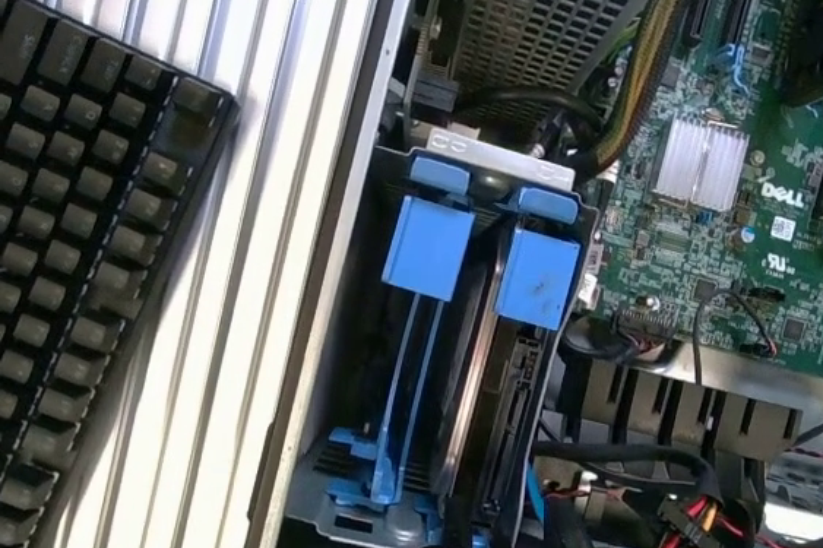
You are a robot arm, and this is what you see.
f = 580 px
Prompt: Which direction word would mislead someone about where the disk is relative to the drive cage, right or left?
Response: left

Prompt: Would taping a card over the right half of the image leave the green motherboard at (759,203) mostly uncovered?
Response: no

